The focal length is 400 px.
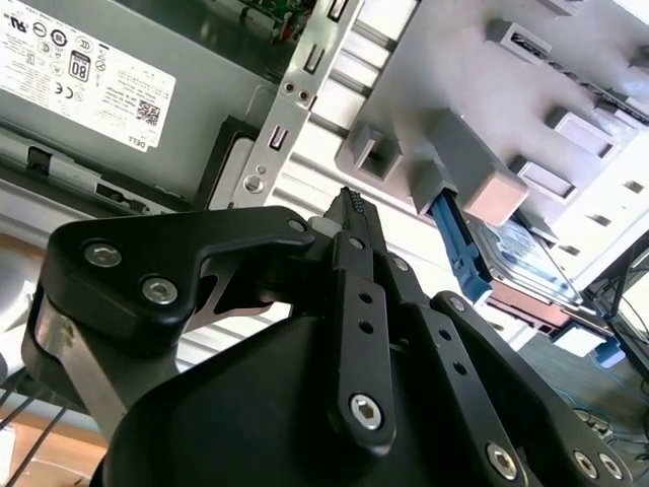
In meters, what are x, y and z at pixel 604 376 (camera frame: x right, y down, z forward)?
(1.190, 0.573, 1.677)

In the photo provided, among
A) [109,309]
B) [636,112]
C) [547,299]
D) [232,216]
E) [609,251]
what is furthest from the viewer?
[609,251]

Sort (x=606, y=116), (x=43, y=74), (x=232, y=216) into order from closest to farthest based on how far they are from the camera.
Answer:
(x=232, y=216) → (x=43, y=74) → (x=606, y=116)

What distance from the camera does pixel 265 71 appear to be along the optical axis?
0.194 m

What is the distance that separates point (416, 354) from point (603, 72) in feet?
1.102

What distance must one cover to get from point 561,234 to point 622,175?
7.4 centimetres

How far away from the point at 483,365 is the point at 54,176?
0.213 m

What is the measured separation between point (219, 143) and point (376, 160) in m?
0.180

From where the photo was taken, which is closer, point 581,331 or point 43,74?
point 43,74

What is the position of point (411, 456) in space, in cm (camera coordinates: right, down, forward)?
(1.5, 3.6, 6.8)

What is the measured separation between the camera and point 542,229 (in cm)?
34.8

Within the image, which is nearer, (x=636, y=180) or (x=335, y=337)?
(x=335, y=337)

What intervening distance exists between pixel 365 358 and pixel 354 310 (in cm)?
1.4

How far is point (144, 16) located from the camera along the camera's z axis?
172 mm

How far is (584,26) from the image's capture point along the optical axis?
0.296 m

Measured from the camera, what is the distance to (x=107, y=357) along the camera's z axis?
70mm

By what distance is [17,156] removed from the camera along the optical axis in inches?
7.74

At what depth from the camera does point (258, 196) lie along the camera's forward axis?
19.9cm

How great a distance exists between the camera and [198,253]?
87 millimetres

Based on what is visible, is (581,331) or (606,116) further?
(606,116)

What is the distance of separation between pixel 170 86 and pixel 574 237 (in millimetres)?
393

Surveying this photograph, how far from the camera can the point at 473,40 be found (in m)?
0.304

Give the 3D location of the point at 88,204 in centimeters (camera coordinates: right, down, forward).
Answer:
(-12.2, -1.9, 20.7)
